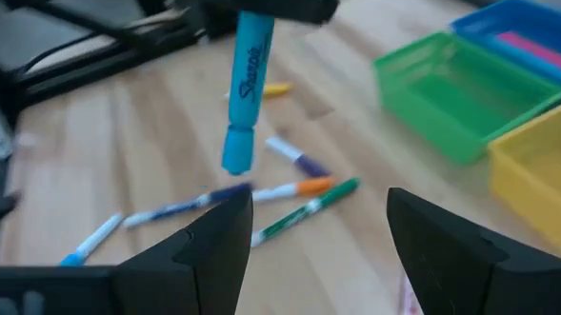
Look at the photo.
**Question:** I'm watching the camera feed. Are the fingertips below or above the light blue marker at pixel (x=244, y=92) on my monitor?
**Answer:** Below

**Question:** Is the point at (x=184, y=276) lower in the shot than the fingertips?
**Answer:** Yes

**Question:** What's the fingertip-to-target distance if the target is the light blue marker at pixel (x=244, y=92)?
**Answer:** Around 7.4 centimetres

